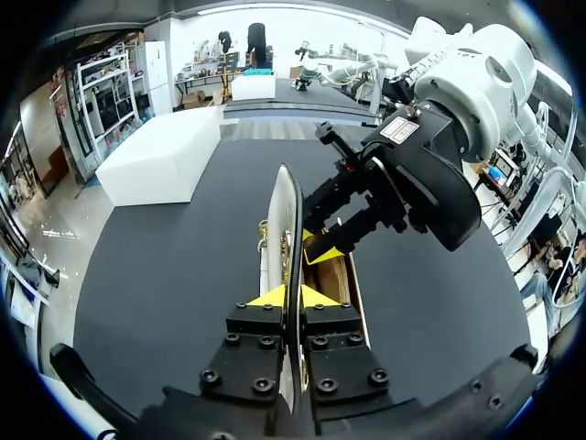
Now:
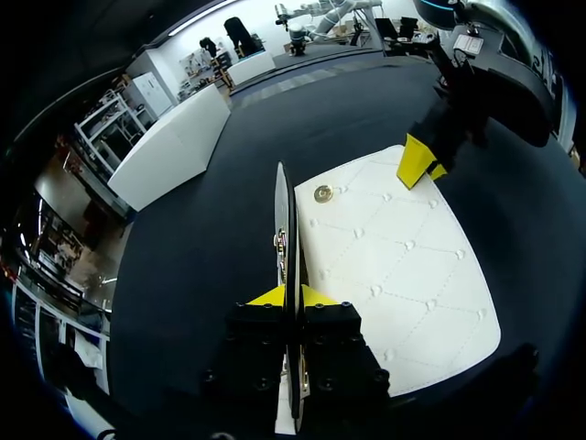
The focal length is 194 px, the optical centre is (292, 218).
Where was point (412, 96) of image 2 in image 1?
hidden
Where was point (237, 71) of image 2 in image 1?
[239, 85]
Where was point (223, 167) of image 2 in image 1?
[206, 206]
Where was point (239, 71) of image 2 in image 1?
[241, 86]
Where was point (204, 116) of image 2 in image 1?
[200, 145]
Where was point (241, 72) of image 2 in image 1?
[242, 89]
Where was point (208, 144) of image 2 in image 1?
[196, 174]
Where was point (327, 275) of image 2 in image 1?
hidden
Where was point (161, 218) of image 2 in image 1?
[141, 230]
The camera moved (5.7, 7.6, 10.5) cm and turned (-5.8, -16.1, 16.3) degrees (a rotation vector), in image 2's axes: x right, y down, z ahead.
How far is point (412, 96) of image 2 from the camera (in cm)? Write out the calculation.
In image 1: hidden, so can't triangulate
Estimated depth ≈ 34.3 cm
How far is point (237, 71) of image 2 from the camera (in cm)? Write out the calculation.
In image 1: (239, 85)
Lens distortion: too large to triangulate
Estimated depth ≈ 110.1 cm
